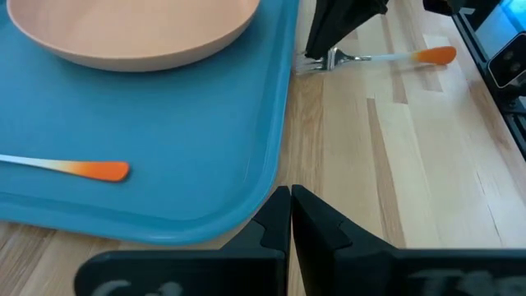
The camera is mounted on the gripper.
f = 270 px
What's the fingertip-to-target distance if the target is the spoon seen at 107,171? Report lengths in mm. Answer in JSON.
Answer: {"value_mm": 157}
